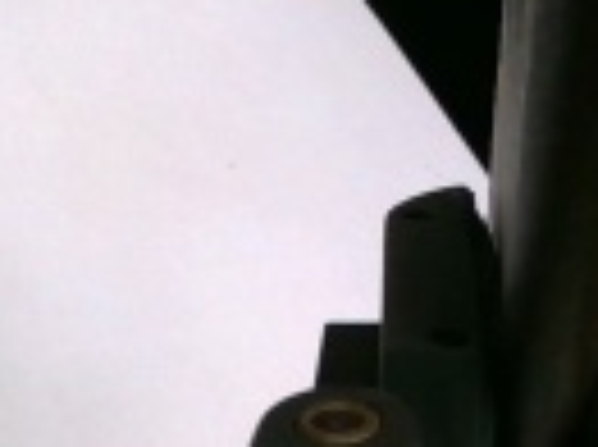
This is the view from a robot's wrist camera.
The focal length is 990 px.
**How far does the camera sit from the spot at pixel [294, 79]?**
Close to 0.513 m.

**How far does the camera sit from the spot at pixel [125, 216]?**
Close to 0.367 m.

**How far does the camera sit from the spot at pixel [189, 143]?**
Close to 0.421 m.

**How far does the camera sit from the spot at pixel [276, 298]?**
Close to 0.390 m.

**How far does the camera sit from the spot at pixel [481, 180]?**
Close to 0.576 m.

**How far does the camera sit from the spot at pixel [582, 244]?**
Close to 0.074 m.

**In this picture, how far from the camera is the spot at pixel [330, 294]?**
Somewhere near 0.414 m.

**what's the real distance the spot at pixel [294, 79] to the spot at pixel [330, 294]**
Roughly 0.143 m in a straight line.

